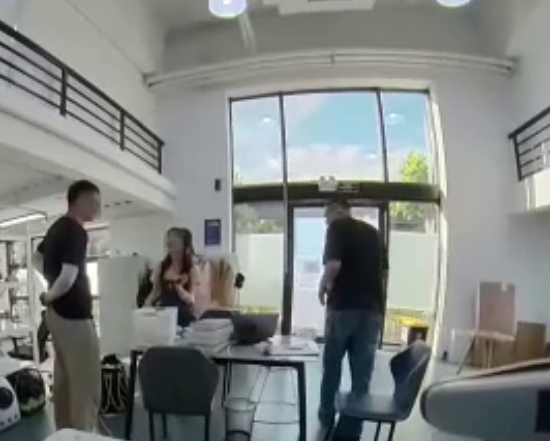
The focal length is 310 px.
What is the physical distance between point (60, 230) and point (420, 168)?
219.62 inches

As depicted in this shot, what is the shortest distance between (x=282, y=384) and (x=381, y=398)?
1565 mm

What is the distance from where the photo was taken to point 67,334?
1.475 meters

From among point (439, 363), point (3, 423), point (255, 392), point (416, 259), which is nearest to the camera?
point (3, 423)

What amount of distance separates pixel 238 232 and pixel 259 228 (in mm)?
358

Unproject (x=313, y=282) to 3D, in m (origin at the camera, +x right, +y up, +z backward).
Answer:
(0.662, -1.008, -5.416)

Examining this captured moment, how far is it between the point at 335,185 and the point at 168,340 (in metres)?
4.475

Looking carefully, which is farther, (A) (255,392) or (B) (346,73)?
(B) (346,73)

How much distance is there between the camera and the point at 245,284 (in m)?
5.366

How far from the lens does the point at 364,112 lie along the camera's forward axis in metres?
5.869

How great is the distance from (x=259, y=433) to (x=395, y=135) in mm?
5279

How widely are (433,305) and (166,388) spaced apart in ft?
16.762

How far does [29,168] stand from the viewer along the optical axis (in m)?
3.225

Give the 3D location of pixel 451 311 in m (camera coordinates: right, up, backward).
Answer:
(2.896, -1.239, -4.975)

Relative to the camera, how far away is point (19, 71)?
2.537 metres

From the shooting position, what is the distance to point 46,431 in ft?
4.833

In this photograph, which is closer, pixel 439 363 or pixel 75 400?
pixel 75 400

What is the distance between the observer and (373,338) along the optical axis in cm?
234.5

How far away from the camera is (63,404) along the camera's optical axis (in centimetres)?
147.8

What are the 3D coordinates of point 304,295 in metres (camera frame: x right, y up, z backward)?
(0.535, -1.217, -5.375)

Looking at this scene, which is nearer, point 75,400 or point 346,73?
point 75,400

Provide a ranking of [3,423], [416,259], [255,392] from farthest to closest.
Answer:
[416,259] → [255,392] → [3,423]

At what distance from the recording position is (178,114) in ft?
19.200
